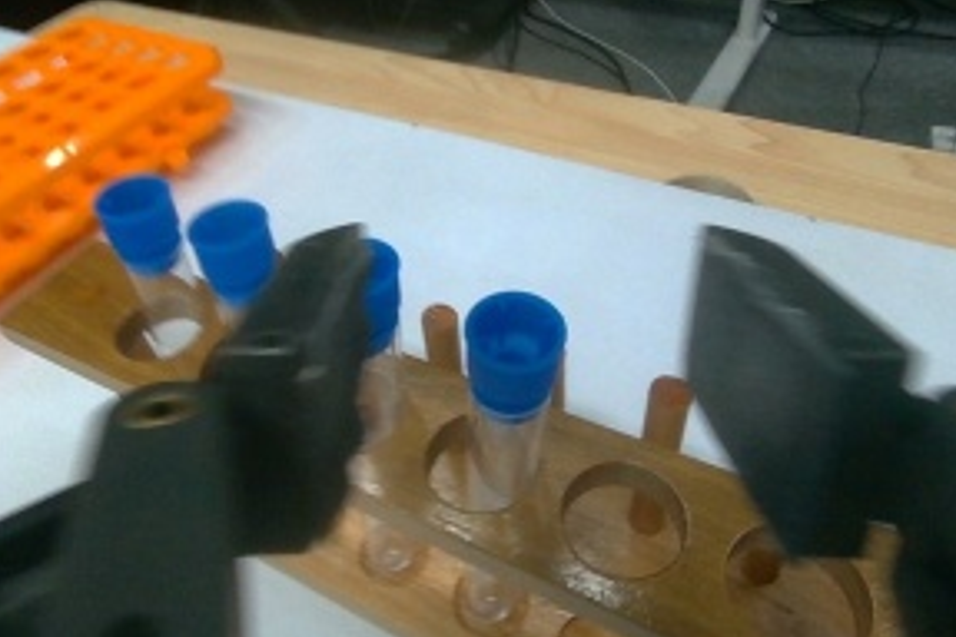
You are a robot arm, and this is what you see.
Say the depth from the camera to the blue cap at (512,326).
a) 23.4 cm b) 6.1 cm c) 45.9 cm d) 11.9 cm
d
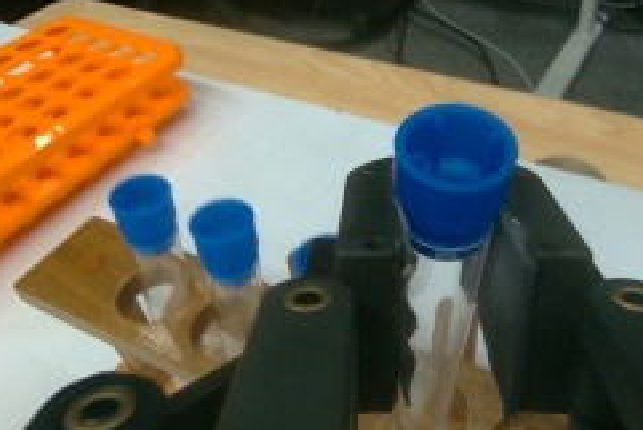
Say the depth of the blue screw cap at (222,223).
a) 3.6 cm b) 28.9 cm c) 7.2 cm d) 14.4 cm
d
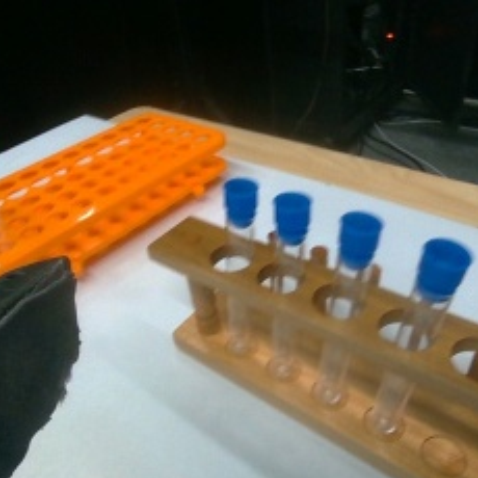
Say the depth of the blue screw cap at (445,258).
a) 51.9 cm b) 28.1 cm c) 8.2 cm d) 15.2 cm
d
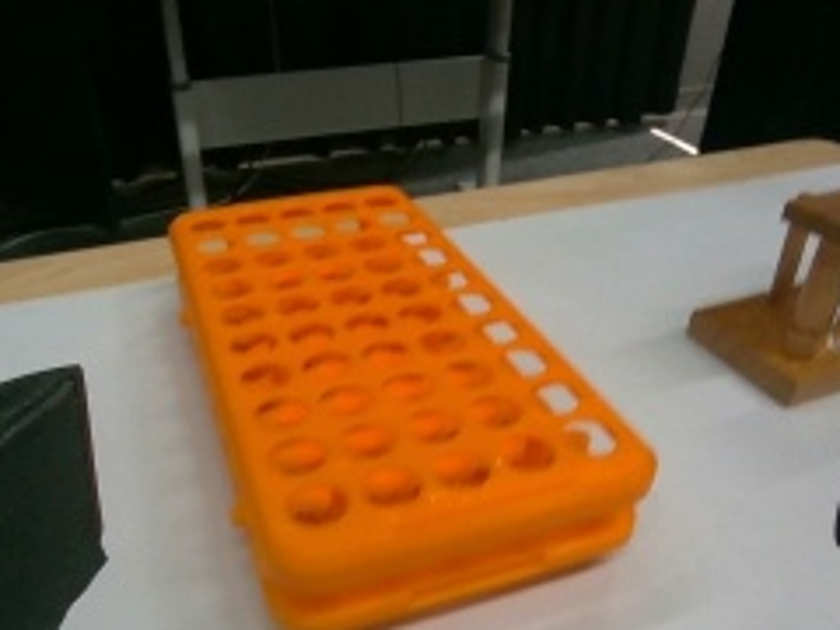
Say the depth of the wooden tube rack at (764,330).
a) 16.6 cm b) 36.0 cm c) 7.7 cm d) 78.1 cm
b
